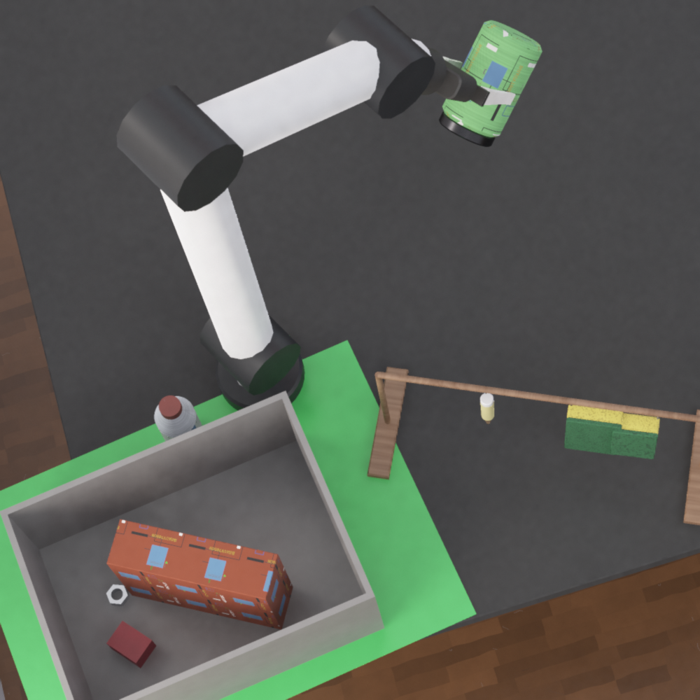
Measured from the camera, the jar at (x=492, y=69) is 2.4 m away.
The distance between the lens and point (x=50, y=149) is 2.8 m.
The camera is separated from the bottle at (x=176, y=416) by 2.5 m.
